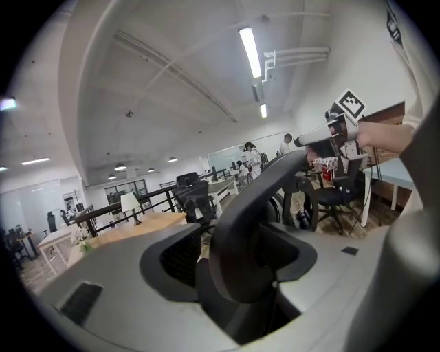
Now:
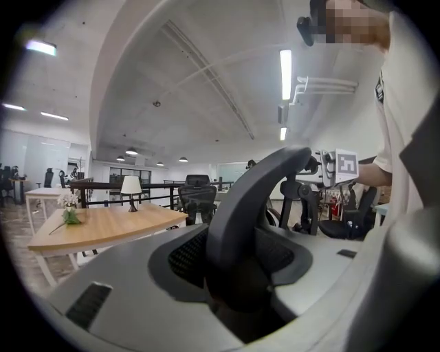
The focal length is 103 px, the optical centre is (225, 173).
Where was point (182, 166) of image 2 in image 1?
[173, 166]
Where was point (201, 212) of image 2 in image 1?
[199, 206]
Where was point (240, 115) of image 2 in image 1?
[217, 102]
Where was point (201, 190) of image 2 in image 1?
[194, 187]
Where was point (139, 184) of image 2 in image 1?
[136, 198]
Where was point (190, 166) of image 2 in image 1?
[181, 163]
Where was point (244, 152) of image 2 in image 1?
[230, 137]
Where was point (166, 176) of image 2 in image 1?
[160, 180]
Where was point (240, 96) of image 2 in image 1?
[211, 83]
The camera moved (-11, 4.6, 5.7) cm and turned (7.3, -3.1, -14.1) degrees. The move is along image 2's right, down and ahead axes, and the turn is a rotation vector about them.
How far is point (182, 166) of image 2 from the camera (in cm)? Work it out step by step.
Match in image 1: (173, 166)
Lens distortion: small
Corrected for the turn = (173, 166) rotated by (-7.3, 3.1, 14.1) degrees = (182, 168)
Shift in y = 168 - 166 = 2 px, too small to triangulate
Depth ~ 633.3 cm
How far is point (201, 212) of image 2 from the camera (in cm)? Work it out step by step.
Match in image 1: (199, 206)
Lens distortion: small
Corrected for the turn = (199, 206) rotated by (-7.3, 3.1, 14.1) degrees = (195, 213)
Shift in x = 195 - 201 = -6 px, too small to triangulate
Depth ~ 141.7 cm
